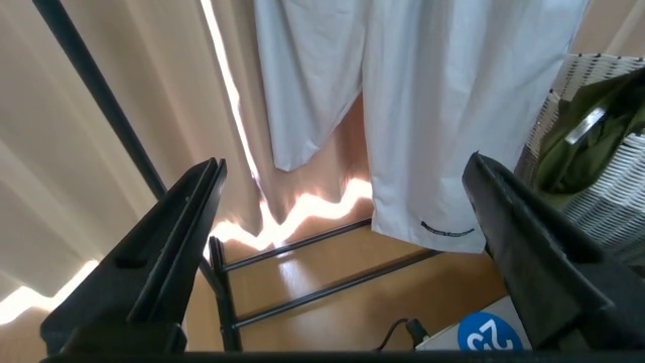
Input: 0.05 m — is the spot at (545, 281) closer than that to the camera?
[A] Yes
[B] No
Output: B
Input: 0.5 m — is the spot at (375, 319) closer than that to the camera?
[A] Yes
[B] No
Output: B
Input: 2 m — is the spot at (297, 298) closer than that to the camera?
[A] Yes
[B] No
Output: A
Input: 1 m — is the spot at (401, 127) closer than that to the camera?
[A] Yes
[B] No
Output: A
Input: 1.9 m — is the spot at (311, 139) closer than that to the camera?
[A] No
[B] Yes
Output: B
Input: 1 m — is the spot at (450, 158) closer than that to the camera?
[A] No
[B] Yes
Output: B
